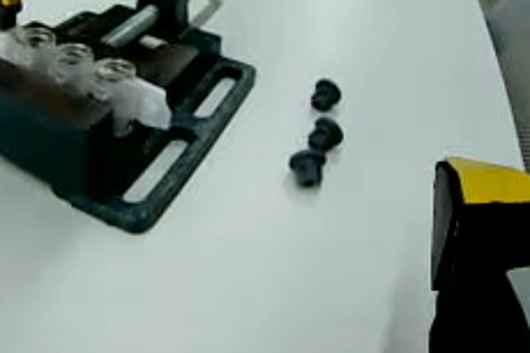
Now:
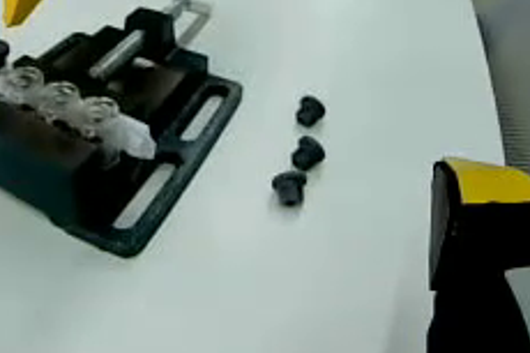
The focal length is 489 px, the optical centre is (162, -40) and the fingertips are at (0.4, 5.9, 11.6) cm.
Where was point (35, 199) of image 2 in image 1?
[40, 169]
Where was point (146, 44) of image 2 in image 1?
[159, 21]
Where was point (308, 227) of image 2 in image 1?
[324, 207]
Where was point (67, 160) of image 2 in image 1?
[79, 121]
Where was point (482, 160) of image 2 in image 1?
[485, 159]
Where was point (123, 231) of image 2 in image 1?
[133, 205]
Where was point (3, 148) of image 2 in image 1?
[9, 111]
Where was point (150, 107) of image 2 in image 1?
[165, 78]
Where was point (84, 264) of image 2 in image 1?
[91, 236]
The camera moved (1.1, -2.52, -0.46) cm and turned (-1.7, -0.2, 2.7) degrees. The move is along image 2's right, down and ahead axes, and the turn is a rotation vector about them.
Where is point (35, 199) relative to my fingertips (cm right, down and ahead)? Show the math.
Same point in image 1: (40, 169)
Lens distortion: too large to triangulate
Estimated depth ≈ 20.7 cm
Right of the camera ≈ -6.0 cm
Down from the camera ≈ 11.4 cm
From the fingertips = (right, down, depth) - fingertips = (-6.0, 11.4, 20.7) - (0.4, 5.9, 11.6) = (-6.4, 5.5, 9.1) cm
Between the fingers? no
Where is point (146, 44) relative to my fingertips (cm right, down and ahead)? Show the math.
Same point in image 1: (159, 21)
Lens distortion: small
Corrected for the turn = (159, 21) rotated by (1.7, 0.2, -2.7) degrees = (163, 6)
Disparity in y = 6 - 44 = -38 px
Pixels from centre = 6 - (-40) = 46 px
Depth = (focal length × move down - pixels from centre × move ahead) / disparity = (489 × (-2.52) - 46 × (-0.46)) / (-38) = (-1232.28 - (-21.16)) / (-38) = -1211.12 / (-38) = 31.9 cm
Right of the camera = (x - centre x) × depth / focal length = (146 - 162) × 31.9 / 489 = -1.0 cm
Down from the camera = (y - centre y) × depth / focal length = (44 - (-40)) × 31.9 / 489 = 5.5 cm
From the fingertips = (right, down, depth) - fingertips = (-1.0, 5.5, 31.9) - (0.4, 5.9, 11.6) = (-1.4, -0.4, 20.3) cm
Between the fingers? no
